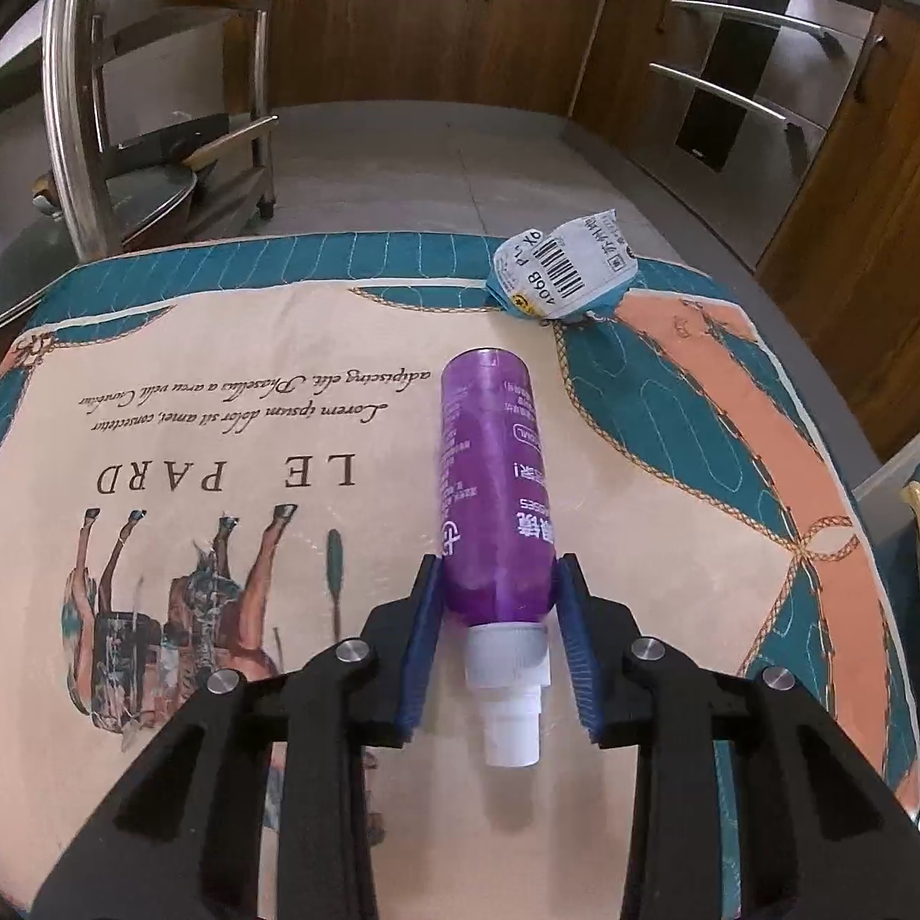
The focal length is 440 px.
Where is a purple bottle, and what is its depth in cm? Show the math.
Location: (495, 538)
Edge pixels: (444, 561), (554, 553)
Size in the image = sqrt((554 - 444)**2 + (561 - 553)**2) = 110 px
Physical size ~ 2.9 cm
Depth = focal length * physical size / size in the image = 440 * 2.9 / 110 = 11.6 cm
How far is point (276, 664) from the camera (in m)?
0.103
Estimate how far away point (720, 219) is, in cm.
67.2
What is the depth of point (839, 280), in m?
0.447
